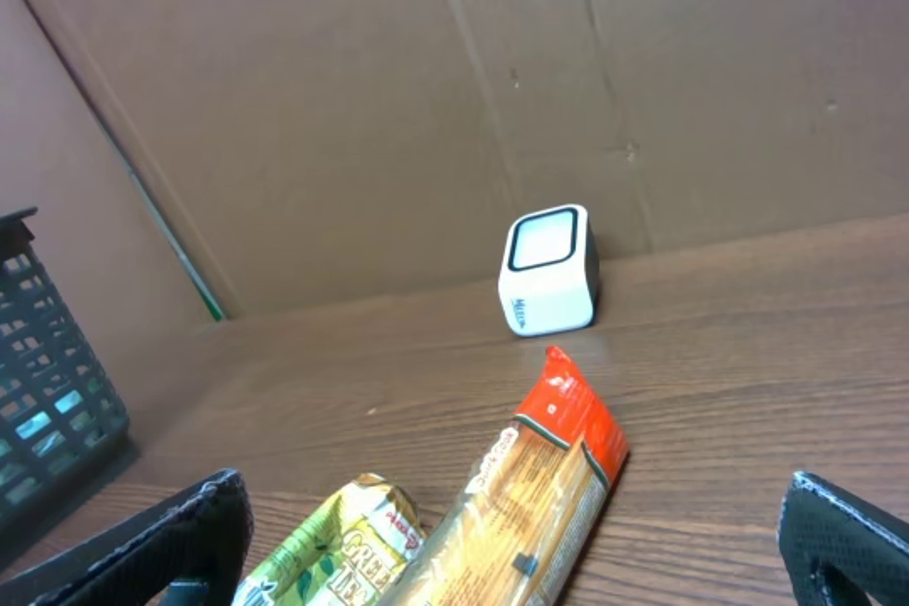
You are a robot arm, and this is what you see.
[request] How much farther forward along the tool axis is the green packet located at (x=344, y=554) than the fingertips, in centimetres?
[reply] approximately 15.2 centimetres
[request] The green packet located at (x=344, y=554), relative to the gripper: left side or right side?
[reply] left
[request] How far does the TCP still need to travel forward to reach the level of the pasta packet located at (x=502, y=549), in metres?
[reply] approximately 0.122 metres
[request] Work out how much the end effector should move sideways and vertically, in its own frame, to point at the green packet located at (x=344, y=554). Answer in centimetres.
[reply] 9.9 centimetres left, then 19.2 centimetres down
